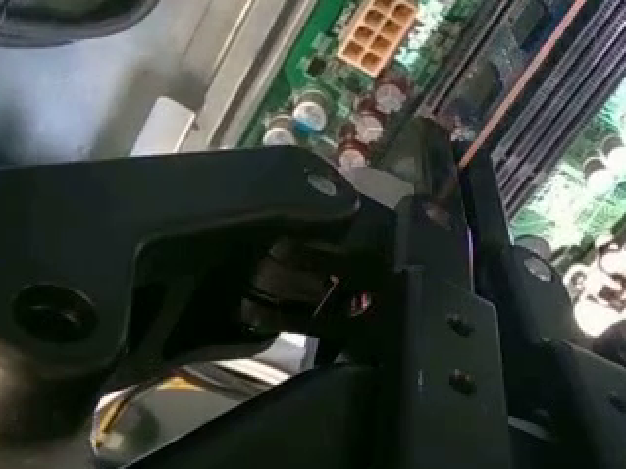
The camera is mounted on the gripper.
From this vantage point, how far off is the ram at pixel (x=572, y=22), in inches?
Roughly 6.4 inches
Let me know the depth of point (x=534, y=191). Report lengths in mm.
Roughly 185 millimeters
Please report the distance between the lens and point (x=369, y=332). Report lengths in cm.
Roughly 10.1 centimeters
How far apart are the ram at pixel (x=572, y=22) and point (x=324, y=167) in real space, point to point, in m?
Roughly 0.079 meters
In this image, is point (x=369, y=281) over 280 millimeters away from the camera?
No
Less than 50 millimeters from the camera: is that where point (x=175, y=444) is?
No
